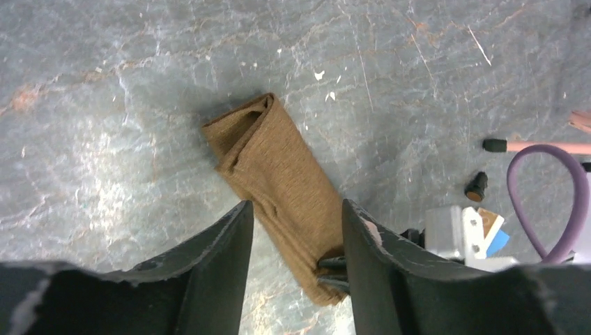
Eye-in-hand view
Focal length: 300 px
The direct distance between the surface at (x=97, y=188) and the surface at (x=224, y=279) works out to twenty-one centimetres.
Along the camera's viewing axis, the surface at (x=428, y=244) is twenty-three centimetres out.
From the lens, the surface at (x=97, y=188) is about twenty-four centimetres away.
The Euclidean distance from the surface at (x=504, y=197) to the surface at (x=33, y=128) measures fifty-nine centimetres.
